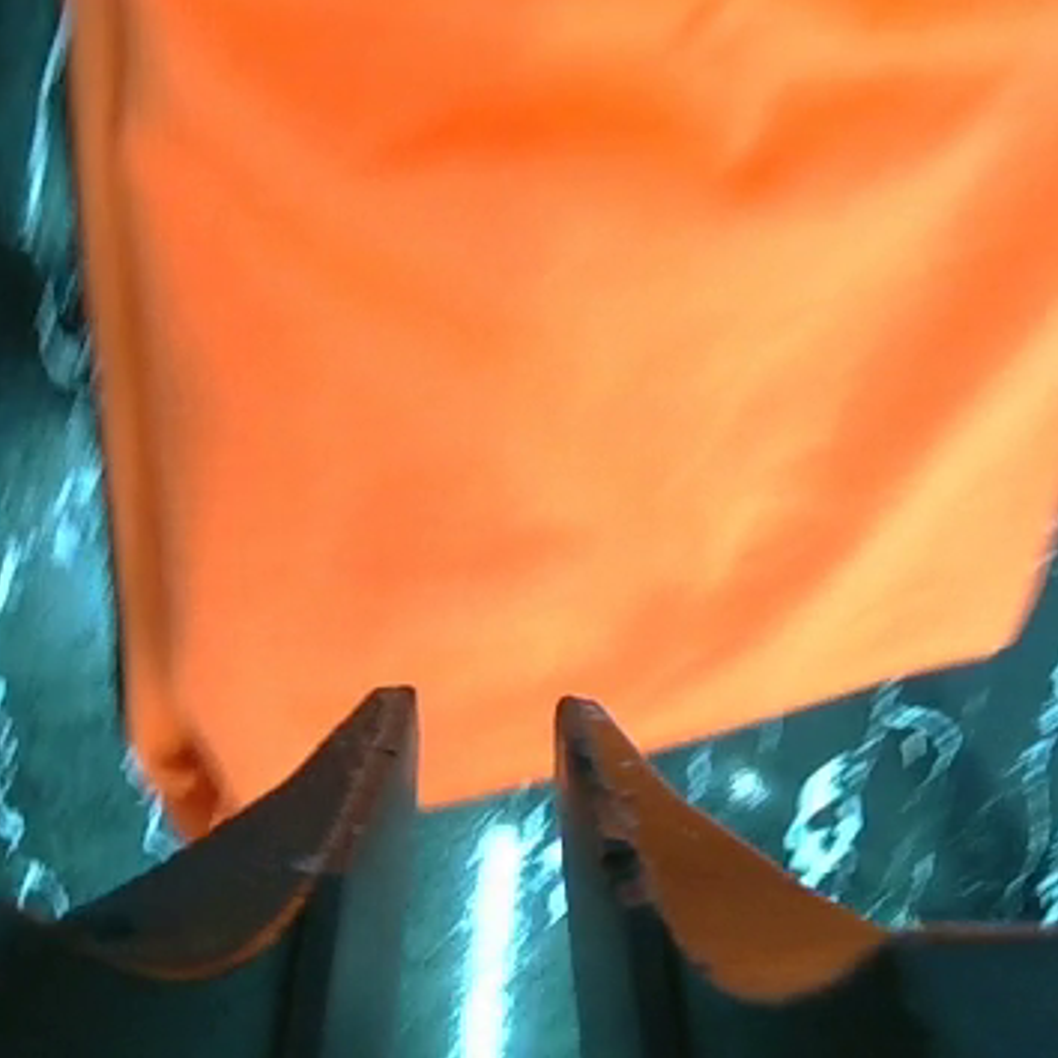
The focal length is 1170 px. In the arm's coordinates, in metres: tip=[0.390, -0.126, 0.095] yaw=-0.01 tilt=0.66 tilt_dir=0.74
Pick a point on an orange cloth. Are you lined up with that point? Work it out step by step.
Orange cloth: at (620, 246)
Going straight down, the gripper lands at: (294, 533)
Error right in the image ≈ 0.063 m
Error up in the image ≈ 0.046 m
Image right, in the arm's axes = (cos(yaw), sin(yaw)) = (cos(-0.01), sin(-0.01)) = (1.000, -0.010)
Image up, in the arm's axes = (-sin(yaw), cos(yaw)) = (0.010, 1.000)
Move = error right × image right + error up × image up = 0.063 × (1.000, -0.010) + 0.046 × (0.010, 1.000) = (0.063, 0.045) m
New position = tip + move = (0.390, -0.126) + (0.063, 0.045) = (0.453, -0.081) m
Distance to move = √(0.063² + 0.045²) = 0.077 m
Lined up (within 0.02 m)? 0.077 ≥ 0.02, so no
